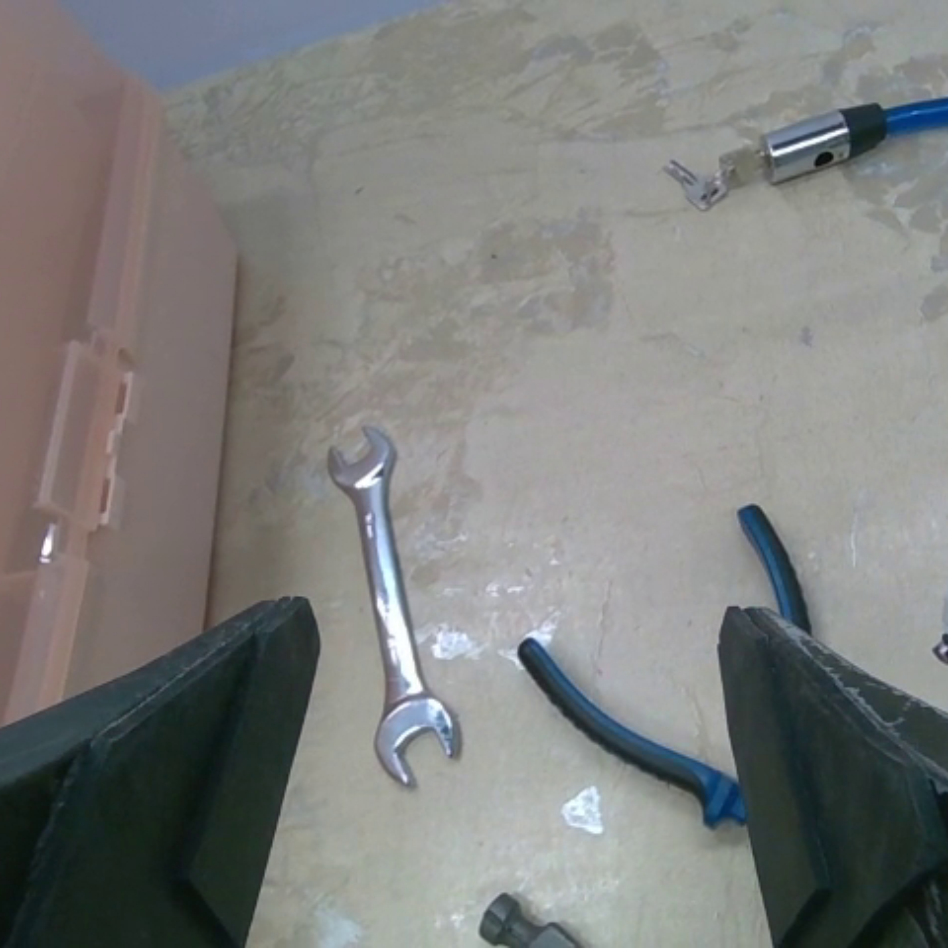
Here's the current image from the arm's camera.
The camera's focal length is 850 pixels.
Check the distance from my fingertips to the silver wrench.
Approx. 0.230 m.

